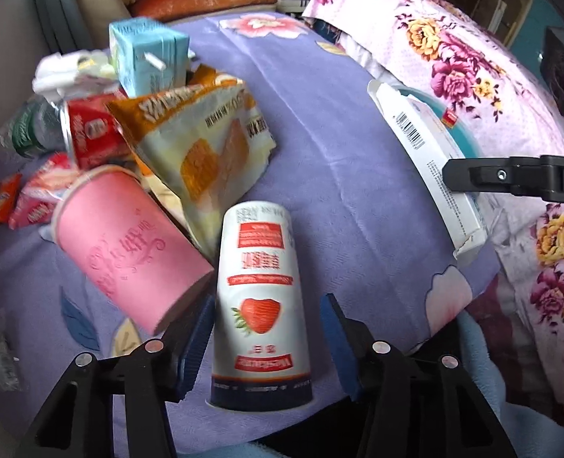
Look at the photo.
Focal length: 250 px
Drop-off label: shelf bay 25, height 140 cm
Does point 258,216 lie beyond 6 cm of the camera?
yes
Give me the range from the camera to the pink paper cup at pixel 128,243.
10.3 cm
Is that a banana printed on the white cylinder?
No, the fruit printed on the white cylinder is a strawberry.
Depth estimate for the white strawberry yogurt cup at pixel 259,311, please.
10.7 cm
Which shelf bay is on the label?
Bay 25
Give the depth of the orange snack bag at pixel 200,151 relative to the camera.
12.3 cm
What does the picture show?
Black gripper fingers are near a white cylinder with a strawberry on it, with a pink cylinder, an orange snack bag and other packages on a purple flowered cloth.
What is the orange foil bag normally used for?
Holding snacks
